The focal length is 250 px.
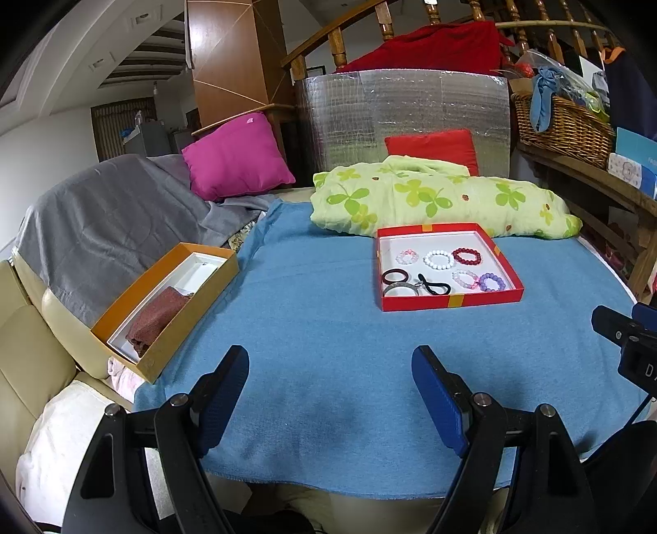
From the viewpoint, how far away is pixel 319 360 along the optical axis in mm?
351

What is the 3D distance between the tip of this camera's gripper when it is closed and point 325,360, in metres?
0.233

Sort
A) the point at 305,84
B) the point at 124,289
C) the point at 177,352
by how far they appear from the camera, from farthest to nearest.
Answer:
the point at 305,84 → the point at 124,289 → the point at 177,352

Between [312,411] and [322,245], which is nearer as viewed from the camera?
[312,411]

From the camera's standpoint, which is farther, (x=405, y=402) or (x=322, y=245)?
(x=322, y=245)

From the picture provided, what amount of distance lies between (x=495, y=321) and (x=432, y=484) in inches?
10.43

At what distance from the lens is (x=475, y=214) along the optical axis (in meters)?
0.544

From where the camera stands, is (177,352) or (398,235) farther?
(398,235)

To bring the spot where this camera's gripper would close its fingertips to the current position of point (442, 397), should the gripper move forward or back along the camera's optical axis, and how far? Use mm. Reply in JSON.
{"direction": "back", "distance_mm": 52}

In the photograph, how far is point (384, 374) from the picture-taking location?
0.314 meters

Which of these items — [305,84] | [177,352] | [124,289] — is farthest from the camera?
[305,84]

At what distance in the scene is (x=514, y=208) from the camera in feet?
1.644

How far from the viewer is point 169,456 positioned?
46 millimetres

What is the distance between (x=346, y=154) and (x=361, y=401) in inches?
44.35

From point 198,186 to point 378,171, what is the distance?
24.41 inches

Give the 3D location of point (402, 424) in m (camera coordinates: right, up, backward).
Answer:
(0.089, -0.171, -0.257)

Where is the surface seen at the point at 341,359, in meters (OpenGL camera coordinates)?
(0.018, -0.111, -0.347)

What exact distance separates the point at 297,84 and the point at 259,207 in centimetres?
70.4

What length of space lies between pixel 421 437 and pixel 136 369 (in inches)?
17.87

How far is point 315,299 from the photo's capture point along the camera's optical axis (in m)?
0.466

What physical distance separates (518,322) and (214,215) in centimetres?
83.1

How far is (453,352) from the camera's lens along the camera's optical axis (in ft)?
1.032

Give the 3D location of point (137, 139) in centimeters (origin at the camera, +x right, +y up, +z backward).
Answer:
(-306.9, 228.1, -269.2)

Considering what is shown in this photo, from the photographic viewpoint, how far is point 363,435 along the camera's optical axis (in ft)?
0.850

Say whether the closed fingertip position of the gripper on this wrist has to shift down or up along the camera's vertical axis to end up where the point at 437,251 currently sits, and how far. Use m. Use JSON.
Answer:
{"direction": "up", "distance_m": 0.101}

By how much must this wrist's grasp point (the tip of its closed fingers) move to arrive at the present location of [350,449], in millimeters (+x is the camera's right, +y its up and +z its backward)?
(27, -167, -122)

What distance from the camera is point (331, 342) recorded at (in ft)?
1.227
